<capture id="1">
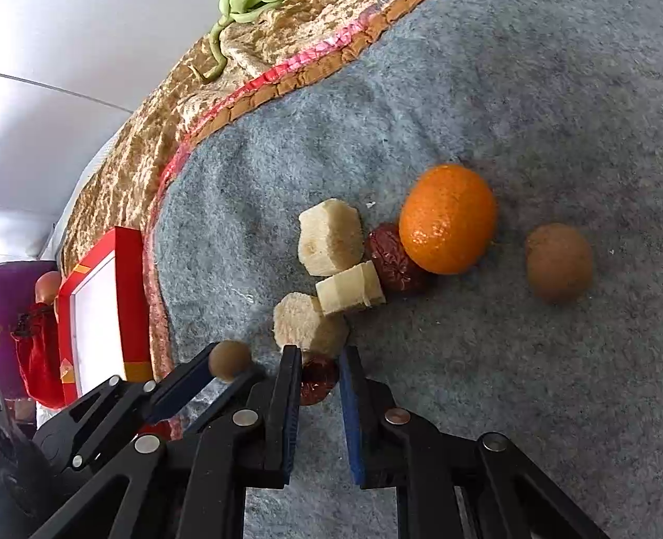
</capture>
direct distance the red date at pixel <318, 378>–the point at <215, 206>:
11.1 cm
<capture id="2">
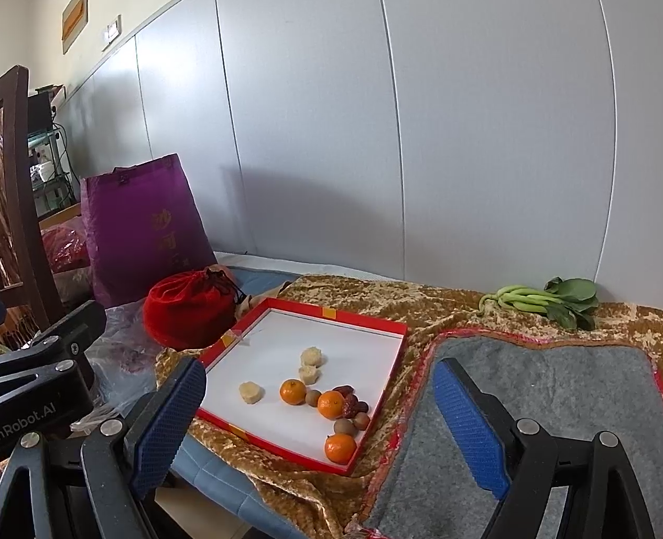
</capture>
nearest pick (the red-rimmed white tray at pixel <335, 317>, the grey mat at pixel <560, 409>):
The grey mat
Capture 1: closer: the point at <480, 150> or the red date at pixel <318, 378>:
The point at <480, 150>
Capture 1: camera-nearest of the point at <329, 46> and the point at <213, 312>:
The point at <329, 46>
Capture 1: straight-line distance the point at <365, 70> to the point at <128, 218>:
25.0 cm
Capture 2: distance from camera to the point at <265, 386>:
42.5 cm
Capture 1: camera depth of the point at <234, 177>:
16.4 cm
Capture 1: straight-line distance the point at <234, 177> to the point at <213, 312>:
8.1 cm
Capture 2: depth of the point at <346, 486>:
27.3 cm
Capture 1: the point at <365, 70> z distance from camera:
12.2 cm
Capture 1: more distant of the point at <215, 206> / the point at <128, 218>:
The point at <128, 218>
